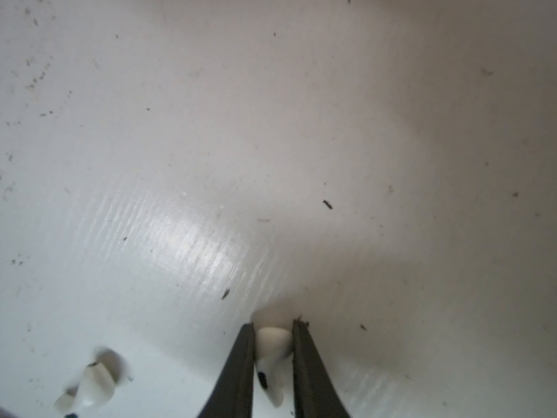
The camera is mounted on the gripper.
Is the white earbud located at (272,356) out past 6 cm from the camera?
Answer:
Yes
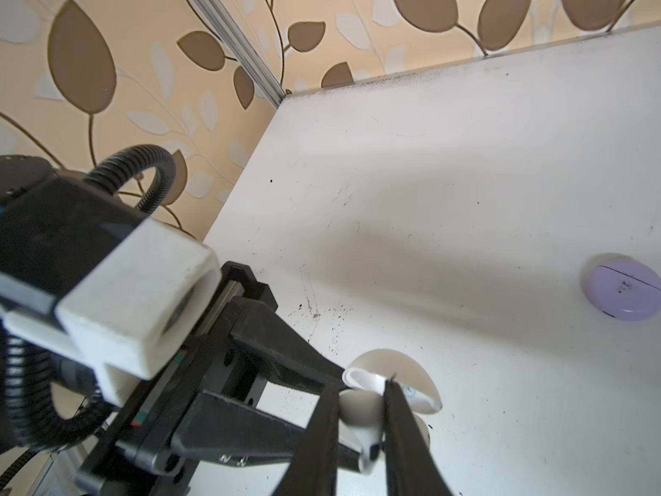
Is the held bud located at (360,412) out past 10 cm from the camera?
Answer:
No
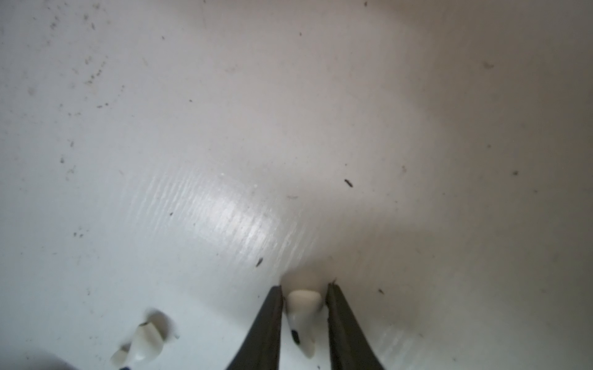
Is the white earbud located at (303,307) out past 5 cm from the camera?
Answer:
Yes
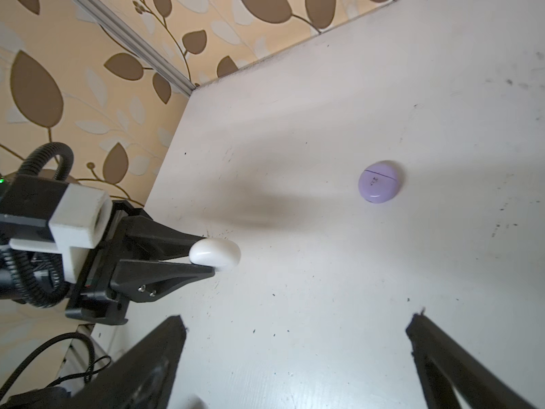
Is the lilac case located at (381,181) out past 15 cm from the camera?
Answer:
Yes
